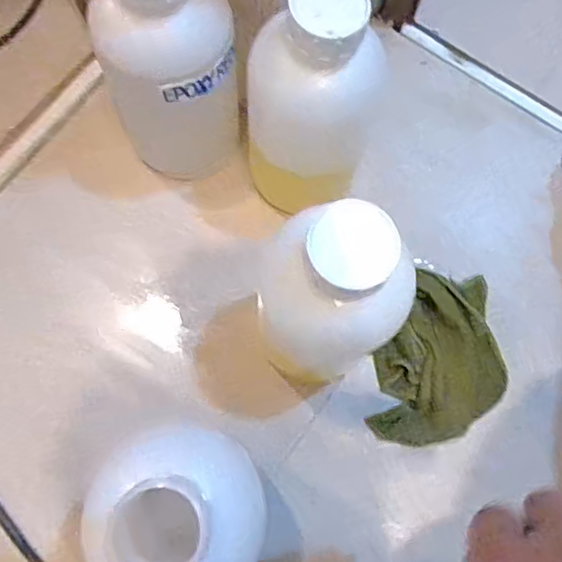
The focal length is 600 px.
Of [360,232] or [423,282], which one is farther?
[423,282]

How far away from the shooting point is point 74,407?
0.493m

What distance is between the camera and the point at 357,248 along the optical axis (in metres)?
0.301

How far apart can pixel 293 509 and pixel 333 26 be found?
35.2 centimetres

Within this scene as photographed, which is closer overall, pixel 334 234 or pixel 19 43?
pixel 334 234

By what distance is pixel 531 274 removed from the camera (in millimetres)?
534

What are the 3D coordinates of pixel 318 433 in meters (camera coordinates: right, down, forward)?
(0.031, 0.124, 0.495)

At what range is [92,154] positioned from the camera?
1.833ft

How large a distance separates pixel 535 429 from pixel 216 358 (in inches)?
10.61

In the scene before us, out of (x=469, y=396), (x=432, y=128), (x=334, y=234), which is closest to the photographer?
(x=334, y=234)

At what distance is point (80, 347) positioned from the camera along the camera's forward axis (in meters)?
0.506

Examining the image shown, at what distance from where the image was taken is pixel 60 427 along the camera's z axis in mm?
488

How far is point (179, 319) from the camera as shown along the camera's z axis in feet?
1.702

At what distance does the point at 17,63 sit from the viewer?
0.604 meters

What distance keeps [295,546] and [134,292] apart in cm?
24.2

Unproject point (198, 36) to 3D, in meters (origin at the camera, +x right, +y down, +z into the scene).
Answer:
(-0.055, -0.164, 0.397)

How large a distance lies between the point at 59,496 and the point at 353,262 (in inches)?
12.55

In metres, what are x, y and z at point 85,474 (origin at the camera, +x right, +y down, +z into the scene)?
(-0.151, 0.149, 0.480)

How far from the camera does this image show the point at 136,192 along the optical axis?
0.547 metres

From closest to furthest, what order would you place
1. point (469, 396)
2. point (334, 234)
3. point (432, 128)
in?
point (334, 234), point (469, 396), point (432, 128)

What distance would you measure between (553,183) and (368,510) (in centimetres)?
33.6

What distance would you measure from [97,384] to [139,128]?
232 mm
